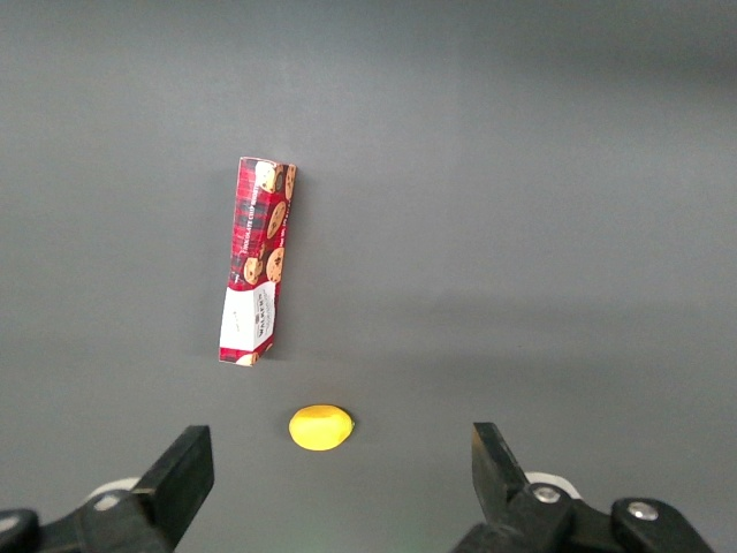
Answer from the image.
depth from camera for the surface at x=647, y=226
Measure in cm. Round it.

56 cm

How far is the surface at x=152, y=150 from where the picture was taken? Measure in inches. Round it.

21 in

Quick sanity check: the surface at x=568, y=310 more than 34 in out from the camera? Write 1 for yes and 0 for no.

0

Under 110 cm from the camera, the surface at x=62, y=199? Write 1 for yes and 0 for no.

1

